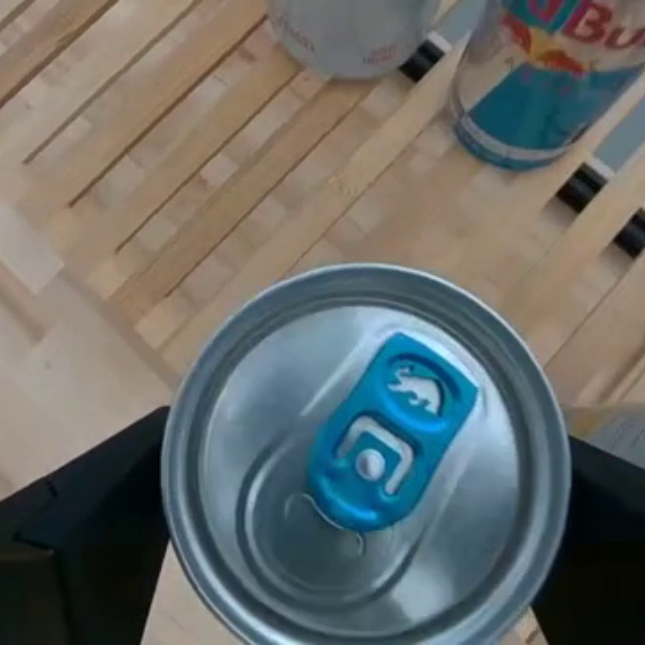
Estimate how much forward motion is left before the fingertips draw level with the tall white can at (350, 36). Give it in inches. No need to be exact.
5 inches

what in-plane offset gets the end effector aligned with the tall white can at (350, 36) in the wrist cam view
Give it in inches. No need to be exact.
1 inch to the right and 3 inches up

Depth estimate for the silver can at (366, 466), please. Give it in inches. No need to be exact.
3 inches

